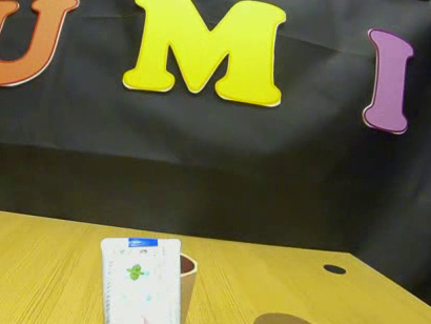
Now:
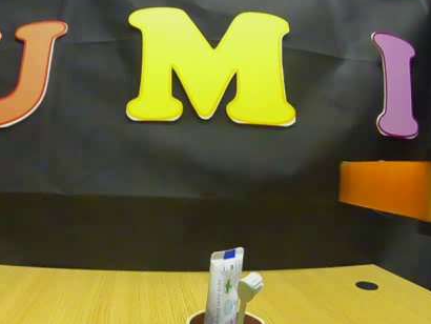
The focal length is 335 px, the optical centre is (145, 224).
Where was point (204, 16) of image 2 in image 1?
[206, 1]
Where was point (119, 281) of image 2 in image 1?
[96, 232]
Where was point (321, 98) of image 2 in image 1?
[309, 85]
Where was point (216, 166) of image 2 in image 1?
[198, 137]
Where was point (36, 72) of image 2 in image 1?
[46, 40]
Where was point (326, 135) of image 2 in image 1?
[309, 119]
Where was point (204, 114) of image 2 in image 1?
[194, 88]
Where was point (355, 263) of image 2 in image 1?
[329, 248]
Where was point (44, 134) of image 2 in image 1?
[46, 95]
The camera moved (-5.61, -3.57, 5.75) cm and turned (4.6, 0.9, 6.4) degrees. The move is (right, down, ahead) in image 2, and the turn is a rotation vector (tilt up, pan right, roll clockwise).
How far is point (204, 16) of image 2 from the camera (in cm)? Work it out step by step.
In image 1: (206, 1)
Lens distortion: too large to triangulate
Estimated depth: about 57.1 cm
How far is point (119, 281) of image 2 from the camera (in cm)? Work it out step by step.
In image 1: (96, 232)
Lens distortion: too large to triangulate
Estimated depth: about 61.8 cm
